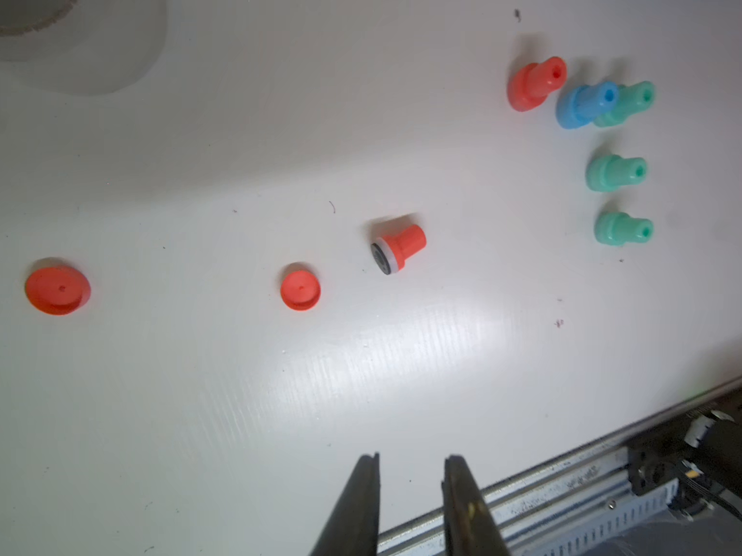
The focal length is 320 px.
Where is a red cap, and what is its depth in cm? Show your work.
Location: (57, 286)
Opposite edges: (54, 266), (61, 314)
Size in pixels = √((61 - 54)² + (314 - 266)²) = 49 px
Physical size ≈ 2.7 cm
Distance from the camera = focal length × physical size / size in pixels = 320 × 2.7 / 49 = 17.6 cm
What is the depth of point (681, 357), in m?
0.344
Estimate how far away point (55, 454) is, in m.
0.209
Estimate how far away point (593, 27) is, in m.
0.239
